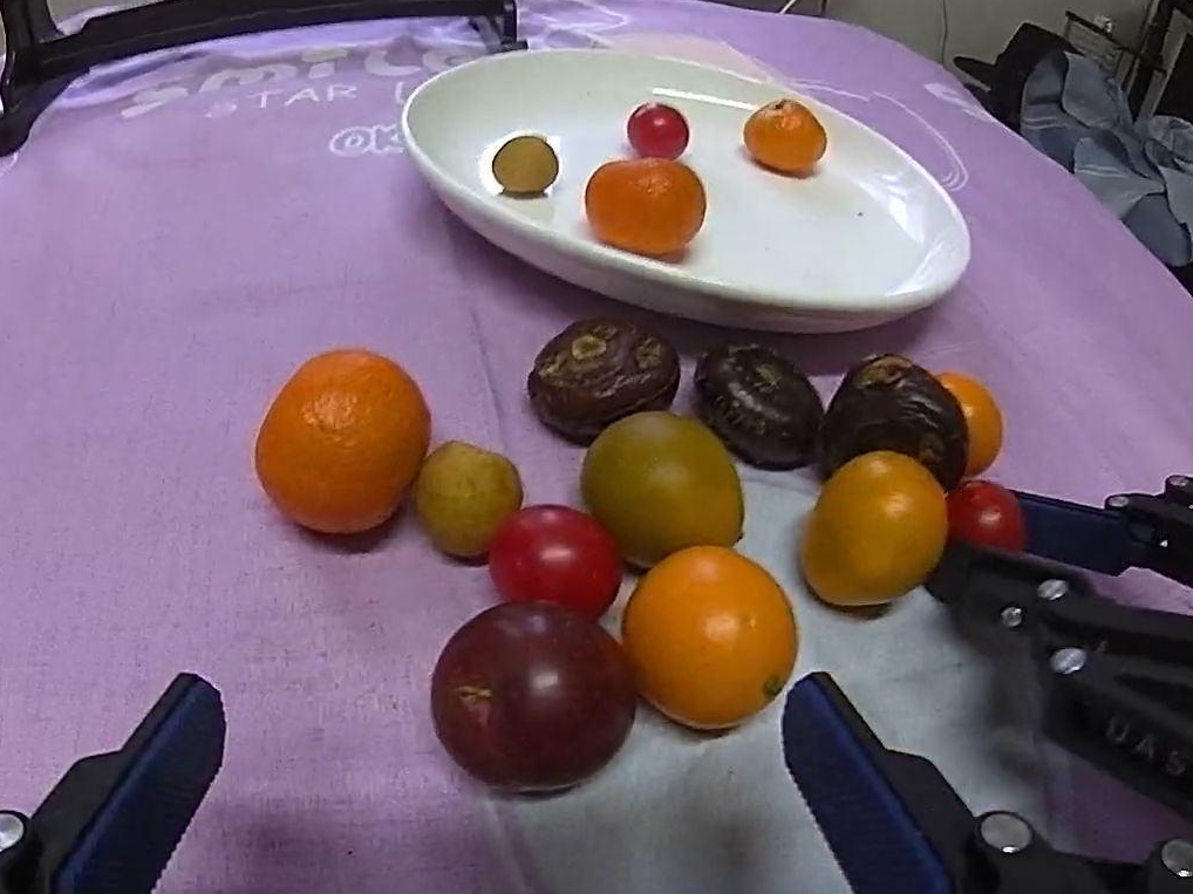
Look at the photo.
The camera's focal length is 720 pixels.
If the arm was aimed at the large orange near column 339, row 452 but stopped at the red tomato near column 554, row 553, on which side of its target did it miss, right or left?

right

If a vertical line is drawn on the image halfway between the large orange near column 339, row 452 and the red tomato near column 554, row 553, is the red tomato near column 554, row 553 to its left or right?

right

